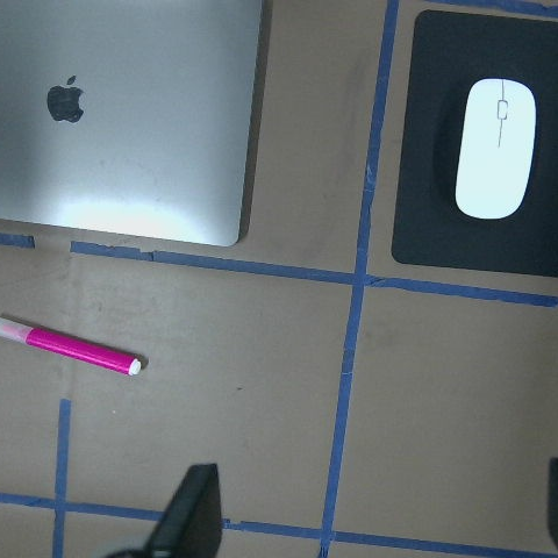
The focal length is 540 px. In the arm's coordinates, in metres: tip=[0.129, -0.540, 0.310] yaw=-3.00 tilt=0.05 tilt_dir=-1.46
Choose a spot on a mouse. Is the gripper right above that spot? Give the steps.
Mouse: at (494, 163)
Spot straight below the gripper: (355, 324)
Offset right in the image ≈ 0.114 m
Offset up in the image ≈ 0.132 m
Image right, in the arm's axes = (cos(yaw), sin(yaw)) = (cos(-3.00), sin(-3.00)) = (-0.990, -0.141)
Image up, in the arm's axes = (-sin(yaw), cos(yaw)) = (0.141, -0.990)
Move = offset right × image right + offset up × image up = 0.114 × (-0.990, -0.141) + 0.132 × (0.141, -0.990) = (-0.094, -0.147) m
Goal = tip + move = (0.129, -0.540) + (-0.094, -0.147) = (0.035, -0.687) m
Distance to move = √((-0.094)² + (-0.147)²) = 0.174 m
Lined up (within 0.02 m)? 0.174 ≥ 0.02, so no
